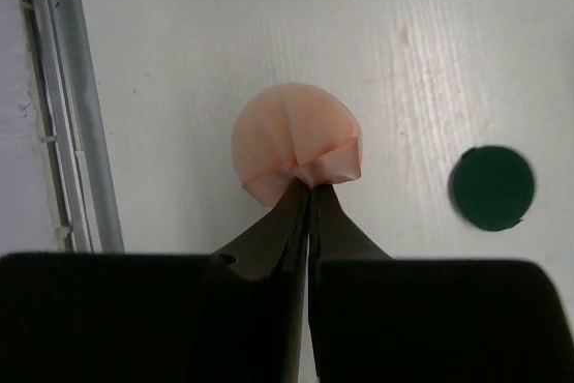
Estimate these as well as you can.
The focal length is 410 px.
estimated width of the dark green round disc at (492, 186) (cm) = 5.4
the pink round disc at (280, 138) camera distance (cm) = 14.3
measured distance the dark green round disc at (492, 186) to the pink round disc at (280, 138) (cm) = 16.3
